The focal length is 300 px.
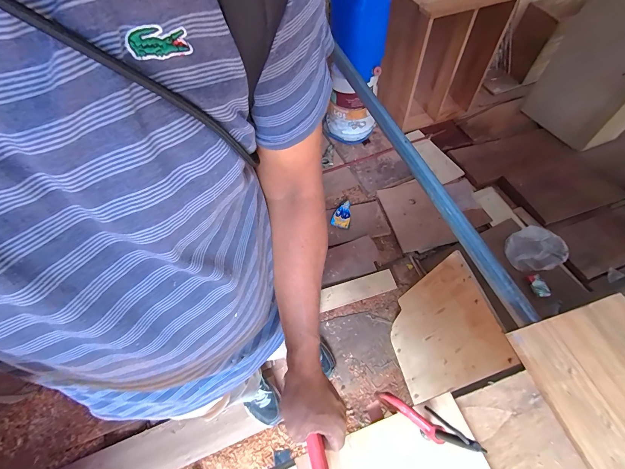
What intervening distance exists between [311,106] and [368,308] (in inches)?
44.11

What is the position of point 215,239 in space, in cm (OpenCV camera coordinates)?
(-7.8, 0.4, 23.9)

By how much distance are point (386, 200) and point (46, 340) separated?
4.815 feet

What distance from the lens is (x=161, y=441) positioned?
1.018m

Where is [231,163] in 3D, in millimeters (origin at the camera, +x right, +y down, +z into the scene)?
(-55, -48, 201)

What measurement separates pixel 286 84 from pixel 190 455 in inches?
47.39

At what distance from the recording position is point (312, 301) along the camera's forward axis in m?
0.368

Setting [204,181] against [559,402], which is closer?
[204,181]

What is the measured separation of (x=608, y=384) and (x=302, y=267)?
394mm

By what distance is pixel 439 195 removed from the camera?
78.3 cm

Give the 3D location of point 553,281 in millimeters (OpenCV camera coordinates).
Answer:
(976, 189, 1216)

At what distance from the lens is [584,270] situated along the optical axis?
1295 millimetres

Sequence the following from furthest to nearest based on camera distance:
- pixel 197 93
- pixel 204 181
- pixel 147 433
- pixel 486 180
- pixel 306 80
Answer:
pixel 486 180, pixel 147 433, pixel 306 80, pixel 204 181, pixel 197 93

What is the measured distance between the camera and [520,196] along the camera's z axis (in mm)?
1432

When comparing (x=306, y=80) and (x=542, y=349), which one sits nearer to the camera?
(x=306, y=80)

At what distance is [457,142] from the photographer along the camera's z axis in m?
1.733

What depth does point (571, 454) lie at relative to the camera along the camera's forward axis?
446mm

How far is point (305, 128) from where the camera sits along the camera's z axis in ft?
0.877

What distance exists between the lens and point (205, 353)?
0.913ft

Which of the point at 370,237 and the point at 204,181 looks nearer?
the point at 204,181

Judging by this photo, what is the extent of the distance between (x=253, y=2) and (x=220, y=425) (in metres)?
1.205

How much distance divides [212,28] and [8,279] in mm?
161

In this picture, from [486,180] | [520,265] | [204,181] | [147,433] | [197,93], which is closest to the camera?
[197,93]
